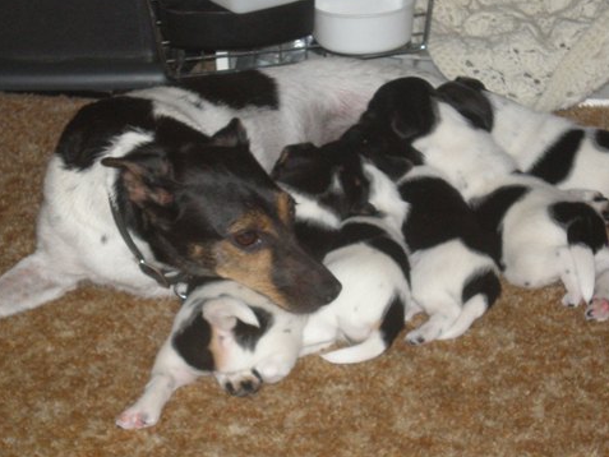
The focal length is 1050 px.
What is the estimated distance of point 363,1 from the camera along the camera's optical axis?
395cm

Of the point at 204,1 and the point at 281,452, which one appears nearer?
the point at 281,452

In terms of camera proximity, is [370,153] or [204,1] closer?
[370,153]

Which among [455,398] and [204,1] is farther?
[204,1]

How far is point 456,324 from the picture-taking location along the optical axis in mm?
2784

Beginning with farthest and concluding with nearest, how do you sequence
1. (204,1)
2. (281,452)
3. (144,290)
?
(204,1), (144,290), (281,452)

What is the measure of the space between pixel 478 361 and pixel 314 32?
1.63m

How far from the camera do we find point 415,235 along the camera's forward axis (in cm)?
294

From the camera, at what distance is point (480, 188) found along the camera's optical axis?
311 cm

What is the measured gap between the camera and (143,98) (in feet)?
10.6

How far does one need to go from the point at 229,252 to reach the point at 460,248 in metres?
0.62

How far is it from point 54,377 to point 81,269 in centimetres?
36

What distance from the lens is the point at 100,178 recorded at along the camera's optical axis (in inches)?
115

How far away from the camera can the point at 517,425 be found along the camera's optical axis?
266 cm

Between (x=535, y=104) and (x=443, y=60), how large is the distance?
1.22ft

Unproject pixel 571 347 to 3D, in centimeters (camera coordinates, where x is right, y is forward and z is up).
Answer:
(73, 290, -33)

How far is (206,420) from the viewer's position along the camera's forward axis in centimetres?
271

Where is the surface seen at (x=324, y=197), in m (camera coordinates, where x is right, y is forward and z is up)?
(0.06, 2.97, 0.09)

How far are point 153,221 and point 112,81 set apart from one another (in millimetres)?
1479

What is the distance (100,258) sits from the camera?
9.80 ft

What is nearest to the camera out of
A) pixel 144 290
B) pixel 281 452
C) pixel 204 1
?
pixel 281 452

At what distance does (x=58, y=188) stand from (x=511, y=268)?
1300mm

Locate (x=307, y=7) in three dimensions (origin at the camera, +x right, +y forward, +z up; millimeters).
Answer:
(9, 3916, 818)
